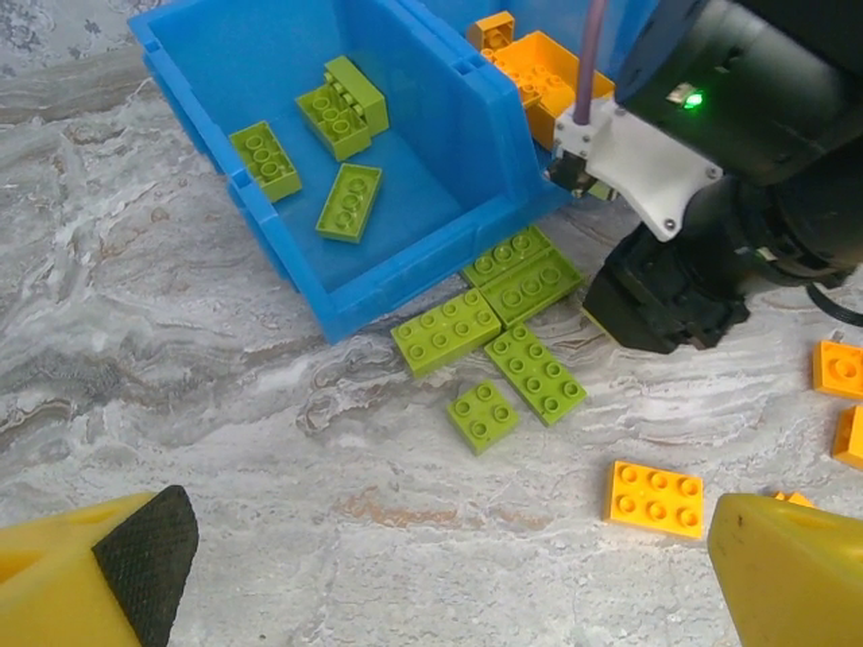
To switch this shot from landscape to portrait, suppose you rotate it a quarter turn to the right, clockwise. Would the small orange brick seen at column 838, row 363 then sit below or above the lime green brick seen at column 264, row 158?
below
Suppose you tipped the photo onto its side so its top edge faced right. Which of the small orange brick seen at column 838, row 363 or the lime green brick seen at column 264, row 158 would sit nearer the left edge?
the small orange brick
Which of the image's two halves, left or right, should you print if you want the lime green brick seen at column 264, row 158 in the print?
left
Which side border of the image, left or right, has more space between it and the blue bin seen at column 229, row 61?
right
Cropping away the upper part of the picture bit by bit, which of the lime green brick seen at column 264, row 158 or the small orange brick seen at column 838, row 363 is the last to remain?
the small orange brick
